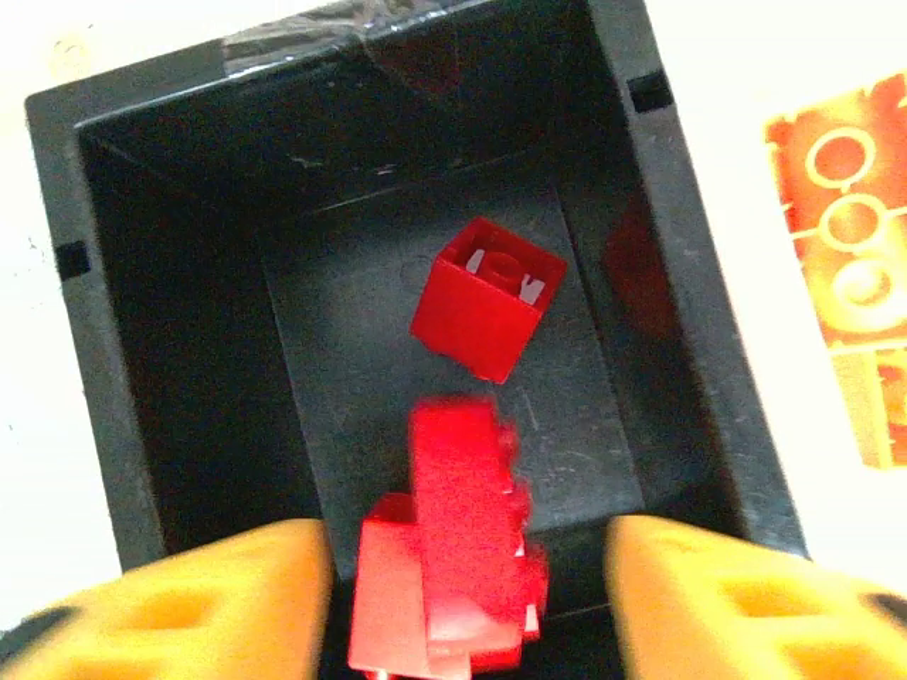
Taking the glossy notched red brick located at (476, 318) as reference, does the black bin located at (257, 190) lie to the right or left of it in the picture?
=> left
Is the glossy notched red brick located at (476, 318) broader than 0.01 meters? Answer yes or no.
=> yes
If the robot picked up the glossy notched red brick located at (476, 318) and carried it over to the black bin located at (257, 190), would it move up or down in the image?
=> up
